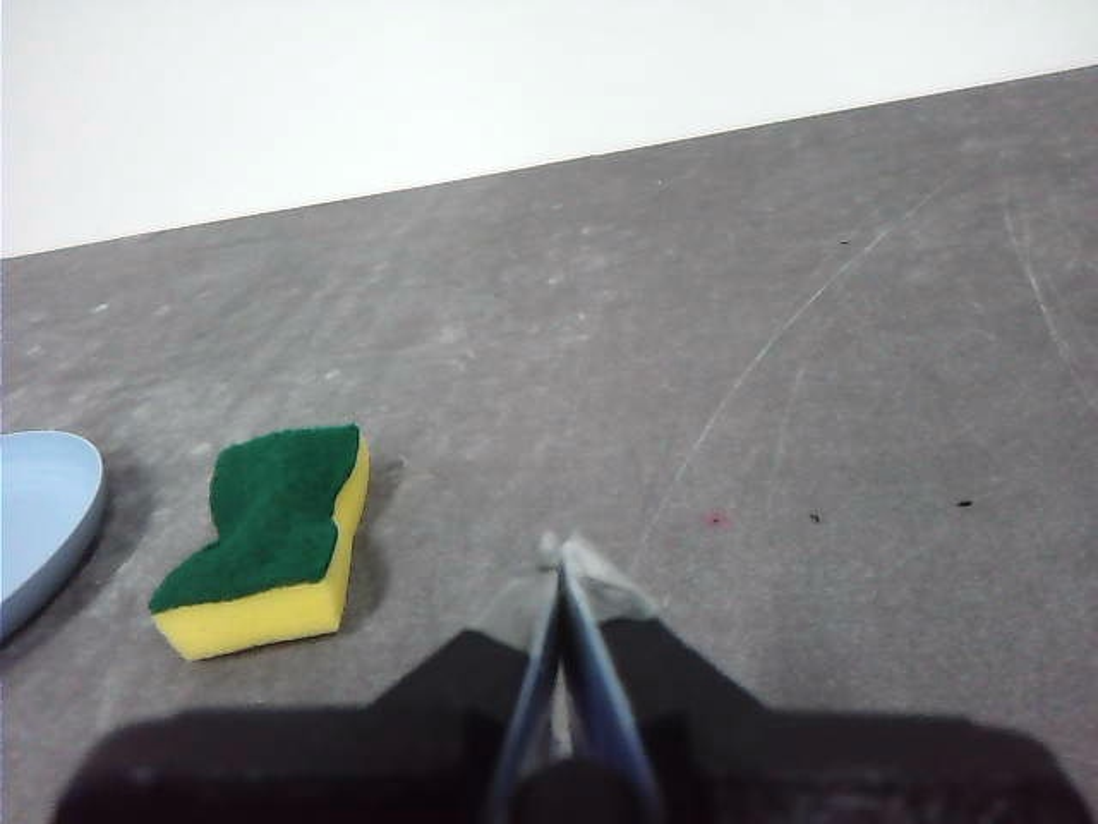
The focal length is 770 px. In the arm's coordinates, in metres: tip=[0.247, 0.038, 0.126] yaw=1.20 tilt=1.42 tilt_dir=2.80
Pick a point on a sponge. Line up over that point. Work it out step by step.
Sponge: at (271, 539)
Where the gripper would land: below the image
Error right in the image ≈ -0.126 m
Error up in the image ≈ 0.131 m
Image right, in the arm's axes = (cos(yaw), sin(yaw)) = (cos(1.20), sin(1.20)) = (0.362, 0.932)
Image up, in the arm's axes = (-sin(yaw), cos(yaw)) = (-0.932, 0.362)
Move = error right × image right + error up × image up = -0.126 × (0.362, 0.932) + 0.131 × (-0.932, 0.362) = (-0.168, -0.070) m
Goal = tip + move = (0.247, 0.038) + (-0.168, -0.070) = (0.079, -0.032) m
Distance to move = √((-0.168)² + (-0.070)²) = 0.182 m
Lined up before the move (within 0.02 m)? 0.182 ≥ 0.02, so no
